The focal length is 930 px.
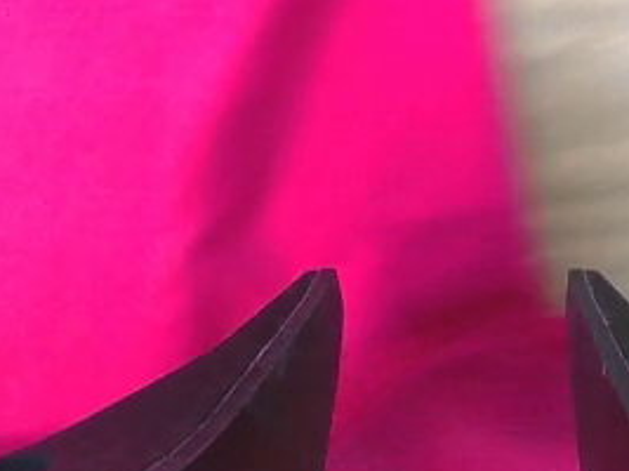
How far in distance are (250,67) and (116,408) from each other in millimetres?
89

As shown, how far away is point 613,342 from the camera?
4.20 inches

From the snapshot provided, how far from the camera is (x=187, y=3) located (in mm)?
175

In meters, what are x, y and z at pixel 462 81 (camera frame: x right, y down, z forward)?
(0.027, -0.029, 0.168)

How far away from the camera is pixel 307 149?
179 millimetres

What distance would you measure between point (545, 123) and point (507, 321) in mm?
39

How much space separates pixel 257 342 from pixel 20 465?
0.038m

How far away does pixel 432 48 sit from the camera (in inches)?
6.66

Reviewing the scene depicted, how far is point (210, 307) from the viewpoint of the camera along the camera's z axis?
19.3 cm

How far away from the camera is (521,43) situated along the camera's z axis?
0.542 ft

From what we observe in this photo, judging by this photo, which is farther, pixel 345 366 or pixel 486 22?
pixel 345 366

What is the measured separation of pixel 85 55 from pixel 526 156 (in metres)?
0.087

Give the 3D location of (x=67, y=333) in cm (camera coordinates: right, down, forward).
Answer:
(-5.0, 2.0, 20.4)

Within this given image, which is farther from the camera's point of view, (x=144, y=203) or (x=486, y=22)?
(x=144, y=203)

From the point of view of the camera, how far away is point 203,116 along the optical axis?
0.179m

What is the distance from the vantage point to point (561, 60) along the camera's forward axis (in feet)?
0.538

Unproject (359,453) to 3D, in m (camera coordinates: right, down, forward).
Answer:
(0.009, 0.044, 0.192)

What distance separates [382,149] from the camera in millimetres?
175

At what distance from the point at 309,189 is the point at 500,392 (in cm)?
5.4
